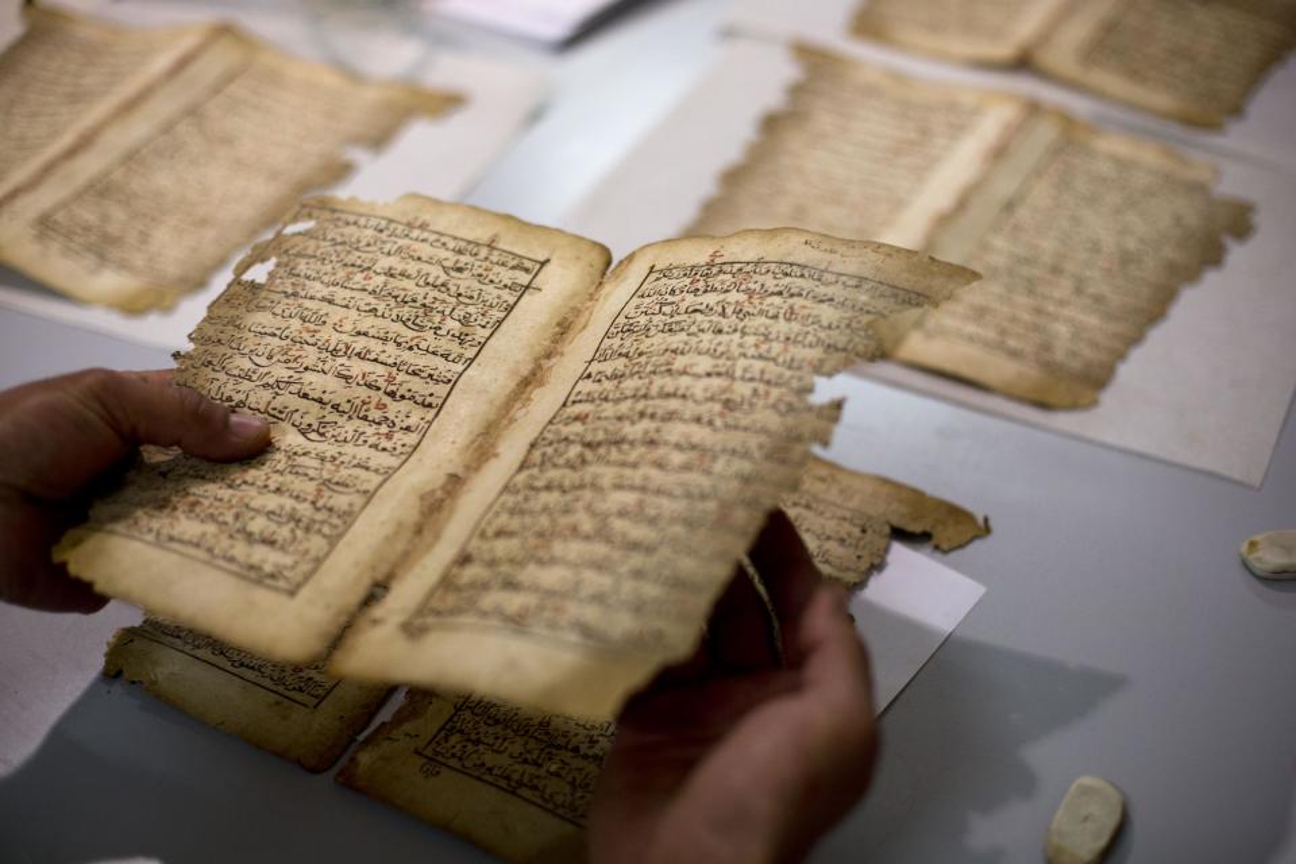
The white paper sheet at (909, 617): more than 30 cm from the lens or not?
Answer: Yes
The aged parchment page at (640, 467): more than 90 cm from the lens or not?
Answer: No
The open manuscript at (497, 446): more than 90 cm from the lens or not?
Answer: No
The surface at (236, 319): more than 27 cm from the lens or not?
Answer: Yes
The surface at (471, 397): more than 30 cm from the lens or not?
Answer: Yes
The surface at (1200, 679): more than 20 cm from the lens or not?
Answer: Yes
